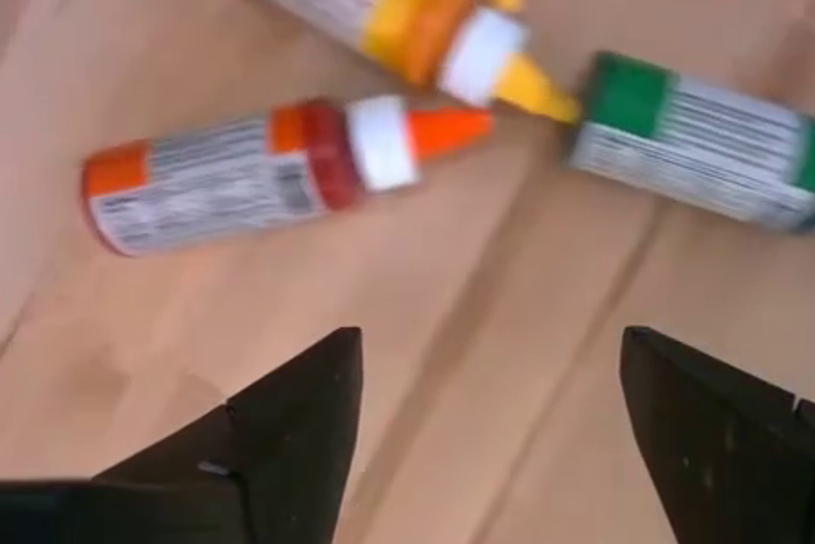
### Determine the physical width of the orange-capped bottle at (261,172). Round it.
3 cm

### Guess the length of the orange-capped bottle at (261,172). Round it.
12 cm

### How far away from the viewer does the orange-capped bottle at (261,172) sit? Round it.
17 cm

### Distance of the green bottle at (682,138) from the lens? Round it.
16 cm

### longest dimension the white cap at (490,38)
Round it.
3 cm

